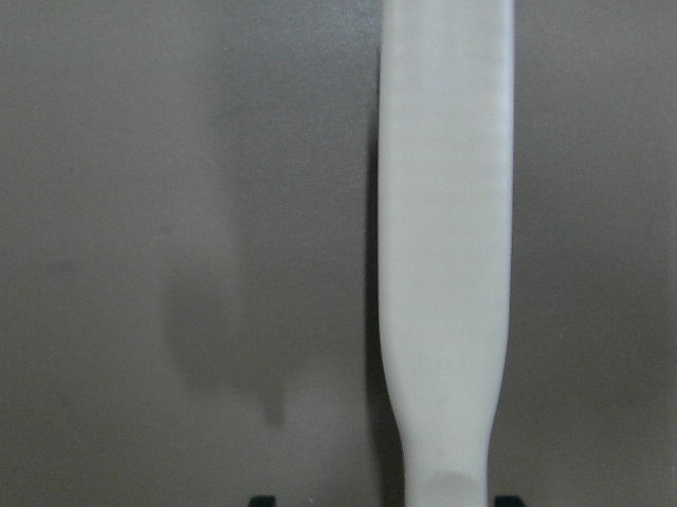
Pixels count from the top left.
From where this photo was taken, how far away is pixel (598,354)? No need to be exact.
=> 20 centimeters
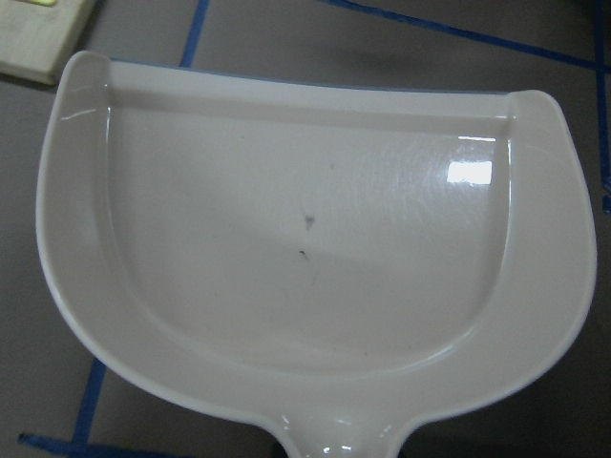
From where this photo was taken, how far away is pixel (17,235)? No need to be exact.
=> 32 centimeters
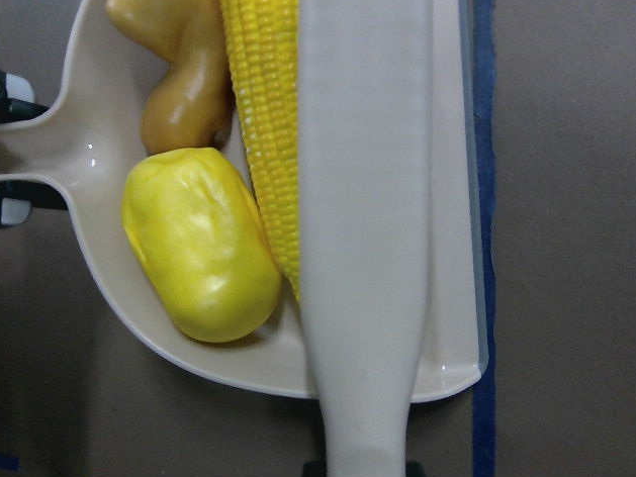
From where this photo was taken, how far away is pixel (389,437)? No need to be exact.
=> 13 centimeters
